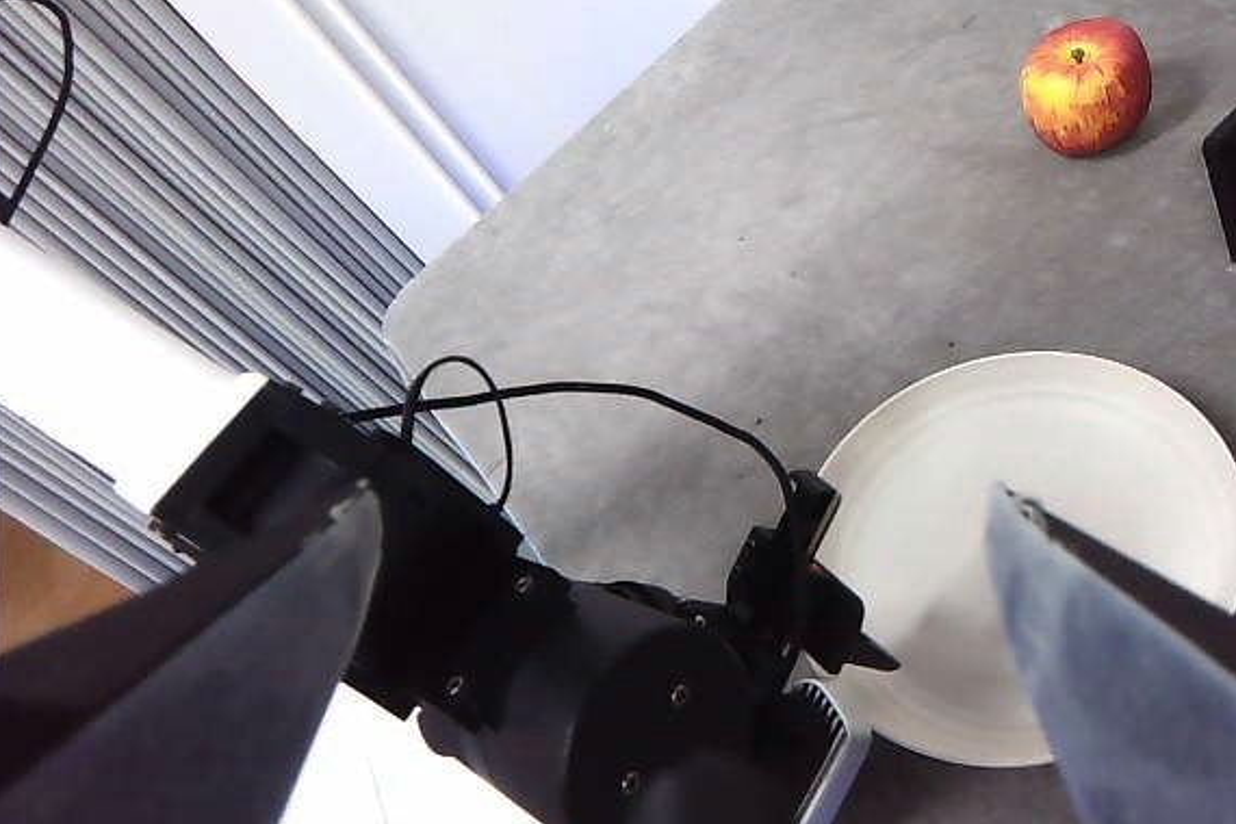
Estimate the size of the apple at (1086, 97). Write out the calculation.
Physical size: about 7.5 cm
Edge pixels: (1086, 20), (1086, 155)
Apparent size = 155 - 20 = 135 px
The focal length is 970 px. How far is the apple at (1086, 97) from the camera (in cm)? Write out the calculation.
Distance from the camera = focal length * physical size / apparent size = 970 * 7.5 / 135 = 53.9 cm
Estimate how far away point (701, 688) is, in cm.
27.6
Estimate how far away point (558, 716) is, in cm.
25.2
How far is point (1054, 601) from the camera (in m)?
0.113
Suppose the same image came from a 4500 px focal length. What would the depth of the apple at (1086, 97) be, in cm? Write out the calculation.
Distance from the camera = focal length * physical size / apparent size = 4500 * 7.5 / 135 = 250.0 cm
